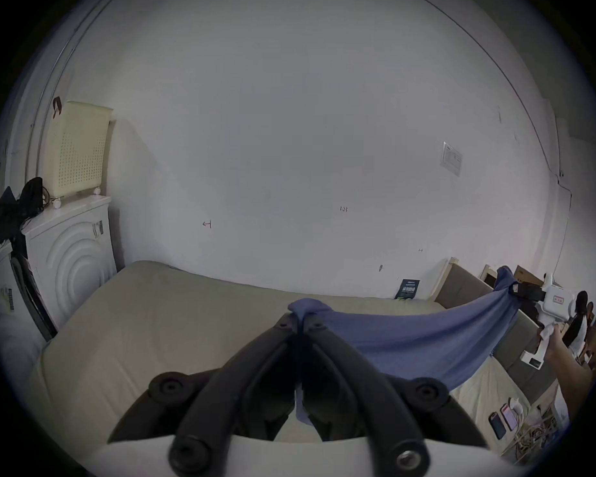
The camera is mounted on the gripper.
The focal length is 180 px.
The extra depth of point (401, 233) over point (239, 166) is 0.191 m.
The extra depth of point (272, 263) over point (229, 174) is 0.158 m.
The extra depth of point (396, 249) over point (302, 91) is 0.319 m.
A straight line from point (396, 249) to point (401, 233) would be 0.097 m long.
The distance from the camera to point (394, 176) is 0.828 m.
